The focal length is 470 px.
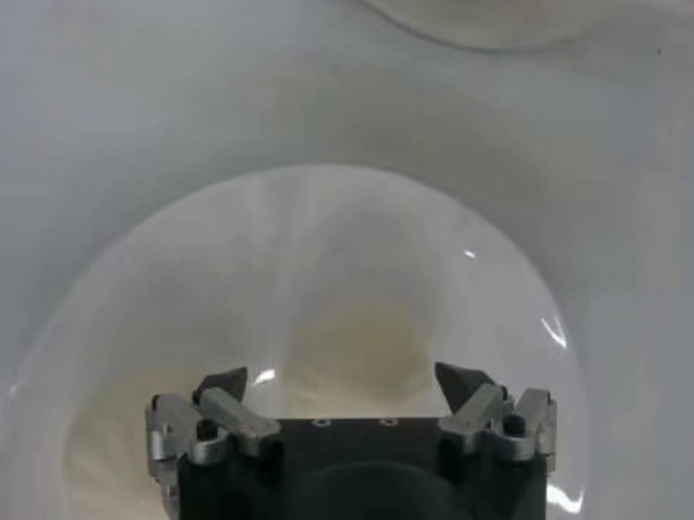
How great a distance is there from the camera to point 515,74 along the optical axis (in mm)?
289

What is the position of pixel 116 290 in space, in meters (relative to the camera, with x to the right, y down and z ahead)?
(-0.108, 0.014, 0.211)

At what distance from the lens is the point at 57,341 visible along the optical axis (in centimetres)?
20.3

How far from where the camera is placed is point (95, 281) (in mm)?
207

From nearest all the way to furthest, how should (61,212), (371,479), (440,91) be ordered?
(371,479) → (61,212) → (440,91)

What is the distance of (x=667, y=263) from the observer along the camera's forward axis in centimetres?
32.0

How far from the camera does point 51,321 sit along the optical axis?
0.661 feet

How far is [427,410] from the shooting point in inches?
10.46

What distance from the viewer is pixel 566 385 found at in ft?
0.894

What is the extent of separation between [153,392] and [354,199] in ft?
0.454

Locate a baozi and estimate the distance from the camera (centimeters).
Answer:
[334,284], 24.8 centimeters

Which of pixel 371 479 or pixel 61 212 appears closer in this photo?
pixel 371 479

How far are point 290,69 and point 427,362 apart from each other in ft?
0.584

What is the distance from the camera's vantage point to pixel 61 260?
219 millimetres

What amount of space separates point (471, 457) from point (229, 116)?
0.195m

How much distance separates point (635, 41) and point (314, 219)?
0.250 meters

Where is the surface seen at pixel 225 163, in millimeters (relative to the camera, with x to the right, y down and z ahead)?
(-64, -51, 241)

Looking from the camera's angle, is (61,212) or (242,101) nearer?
(61,212)
